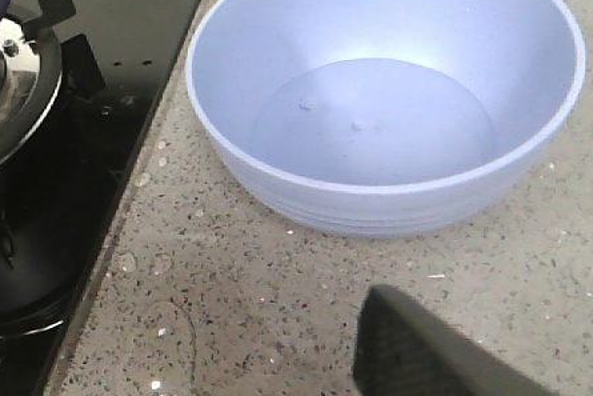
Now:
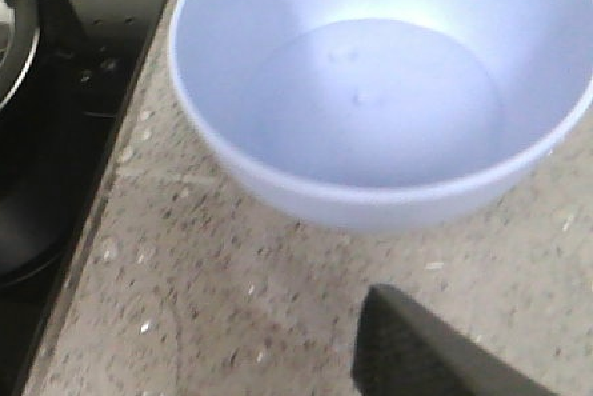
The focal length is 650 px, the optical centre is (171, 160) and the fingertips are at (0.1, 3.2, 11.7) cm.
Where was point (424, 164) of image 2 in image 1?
[421, 171]
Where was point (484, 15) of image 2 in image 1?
[473, 51]
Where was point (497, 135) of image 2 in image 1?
[491, 153]
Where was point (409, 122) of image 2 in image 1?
[408, 146]
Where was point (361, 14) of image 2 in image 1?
[361, 54]
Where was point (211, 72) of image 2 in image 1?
[224, 100]
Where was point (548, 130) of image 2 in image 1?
[538, 129]
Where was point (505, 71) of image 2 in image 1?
[495, 99]
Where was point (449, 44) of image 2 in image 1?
[443, 79]
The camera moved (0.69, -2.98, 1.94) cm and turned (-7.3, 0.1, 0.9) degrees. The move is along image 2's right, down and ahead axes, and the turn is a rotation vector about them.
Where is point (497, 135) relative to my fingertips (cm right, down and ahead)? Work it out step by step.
In image 1: (491, 153)
Lens distortion: small
Without the rotation = (491, 153) rotated by (7.3, -0.1, -0.9) degrees = (492, 65)
Parallax in y = 65 − 135 = -70 px
Pixels from centre = 65 − 160 = -95 px
Depth = (focal length × move down − pixels from centre × move ahead) / parallax = (650 × (-2.98) − (-95) × 1.94) / (-70) = (-1937 − (-184.3)) / (-70) = -1752.7 / (-70) = 25.0 cm
Right of the camera ≈ 12.4 cm
Down from the camera ≈ -1.0 cm
Offset = (right, down, depth) − fingertips = (12.4, -1.0, 25.0) − (0.1, 3.2, 11.7) = (12.3, -4.2, 13.3) cm
Would closing now pinch that exact spot? no
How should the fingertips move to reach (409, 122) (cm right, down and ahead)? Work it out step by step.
In image 1: (408, 146)
Lens distortion: small
Without the rotation = (408, 146) rotated by (7.3, -0.1, -0.9) degrees = (408, 59)
Parallax in y = 59 − 122 = -63 px
Pixels from centre = 59 − 160 = -101 px
Depth = (focal length × move down − pixels from centre × move ahead) / parallax = (650 × (-2.98) − (-101) × 1.94) / (-63) = (-1937 − (-195.94)) / (-63) = -1741.06 / (-63) = 27.6 cm
Right of the camera = (x − centre x) × depth / focal length = (409 − 171) × 27.6 / 650 = 10.1 cm
Down from the camera = (y − centre y) × depth / focal length = (122 − 160) × 27.6 / 650 = -1.6 cm
Offset = (right, down, depth) − fingertips = (10.1, -1.6, 27.6) − (0.1, 3.2, 11.7) = (10.0, -4.8, 15.9) cm
Would closing now pinch that exact spot? no
